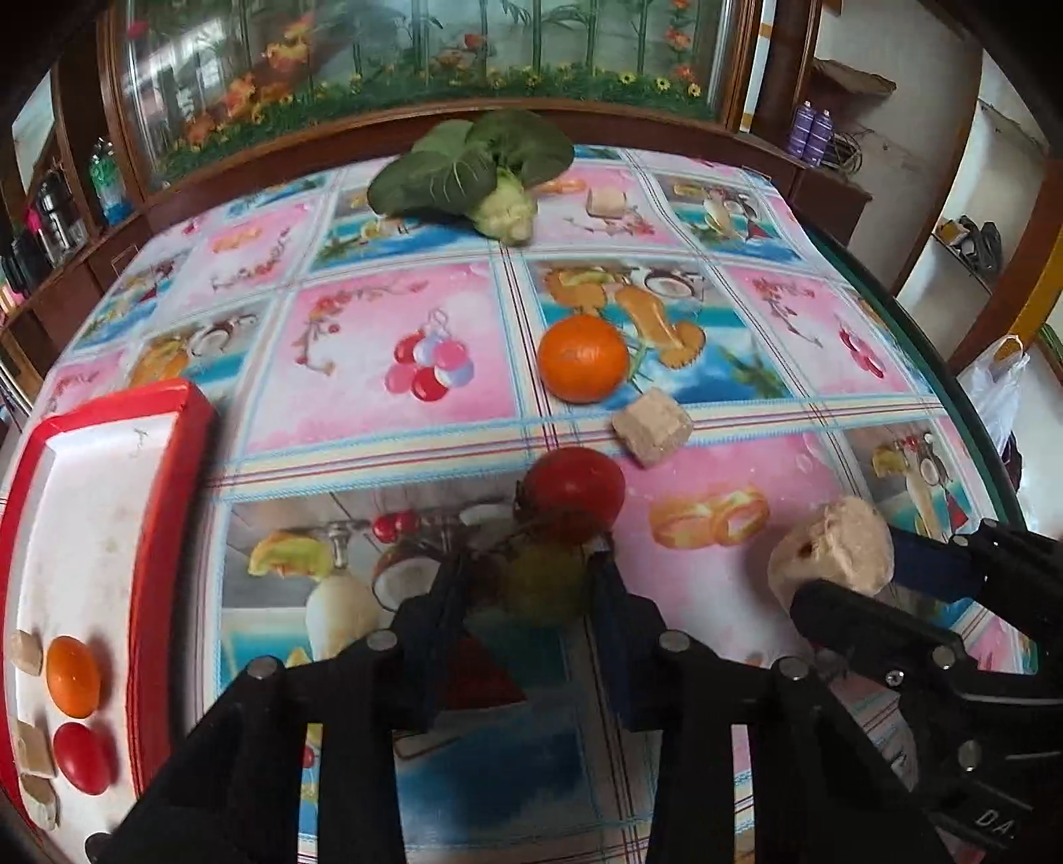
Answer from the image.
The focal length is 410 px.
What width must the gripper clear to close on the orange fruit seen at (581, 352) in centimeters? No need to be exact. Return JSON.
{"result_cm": 4}
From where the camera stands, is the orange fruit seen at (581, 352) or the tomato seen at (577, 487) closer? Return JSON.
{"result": "tomato"}
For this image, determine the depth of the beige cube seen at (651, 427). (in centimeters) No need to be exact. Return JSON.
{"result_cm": 13}
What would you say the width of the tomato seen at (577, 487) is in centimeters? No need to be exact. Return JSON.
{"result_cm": 3}
